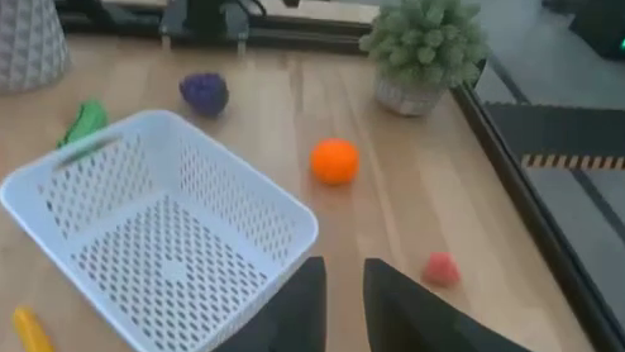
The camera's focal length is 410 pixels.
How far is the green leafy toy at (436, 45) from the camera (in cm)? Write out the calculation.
Actual span ≈ 12.8 cm
Edges: (377, 65), (482, 31)
Span in the image = √((482 − 377)² + (65 − 31)²) = 110 px
Distance = focal length × actual span / span in the image = 410 × 12.8 / 110 = 47.7 cm
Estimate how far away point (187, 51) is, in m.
0.597
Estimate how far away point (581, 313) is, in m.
0.369
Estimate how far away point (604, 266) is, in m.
1.636
